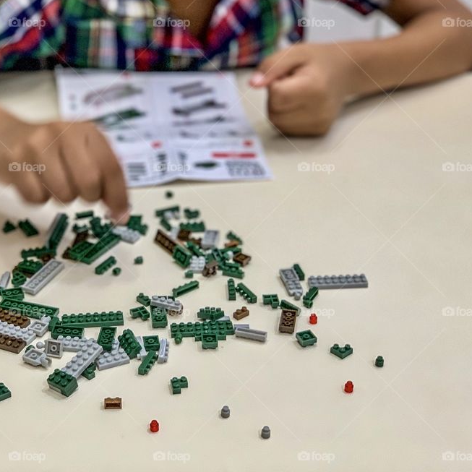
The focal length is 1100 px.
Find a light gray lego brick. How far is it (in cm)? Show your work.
Pixel: (337, 281)
Endpoints: (307, 282), (366, 281)
Span in pixels = sqrt((366 - 307)^2 + (282 - 281)^2) = 59 px
Physical span ≈ 4.0 cm
Distance = focal length * physical span / span in pixels = 1100 * 4.0 / 59 = 74.6 cm
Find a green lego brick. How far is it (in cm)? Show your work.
Pixel: (93, 319)
Endpoints: (61, 320), (123, 319)
Span in pixels = sqrt((123 - 61)^2 + (320 - 319)^2) = 62 px
Physical span ≈ 4.0 cm
Distance = focal length * physical span / span in pixels = 1100 * 4.0 / 62 = 71.0 cm
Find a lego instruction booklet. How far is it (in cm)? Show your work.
Pixel: (167, 123)
Endpoints: (57, 87), (265, 159)
Span in pixels = sqrt((265 - 57)^2 + (159 - 87)^2) = 220 px
Physical span ≈ 18.8 cm
Distance = focal length * physical span / span in pixels = 1100 * 18.8 / 220 = 94.0 cm
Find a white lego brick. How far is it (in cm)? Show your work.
Pixel: (43, 277)
Endpoints: (25, 292), (61, 262)
Span in pixels = sqrt((61 - 25)^2 + (292 - 262)^2) = 47 px
Physical span ≈ 3.2 cm
Distance = focal length * physical span / span in pixels = 1100 * 3.2 / 47 = 74.9 cm
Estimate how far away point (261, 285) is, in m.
0.737
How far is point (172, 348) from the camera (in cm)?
68.7
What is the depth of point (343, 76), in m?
0.940
